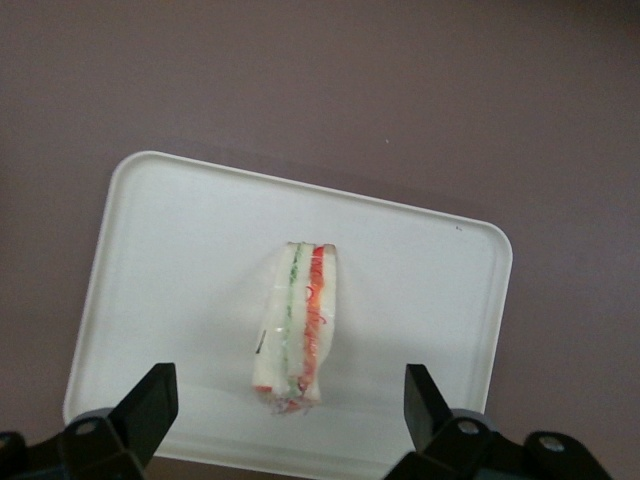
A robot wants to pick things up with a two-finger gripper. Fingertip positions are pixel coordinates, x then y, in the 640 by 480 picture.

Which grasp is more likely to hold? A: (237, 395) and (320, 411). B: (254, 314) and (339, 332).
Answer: B

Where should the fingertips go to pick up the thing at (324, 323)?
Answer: [[251, 320], [340, 337]]

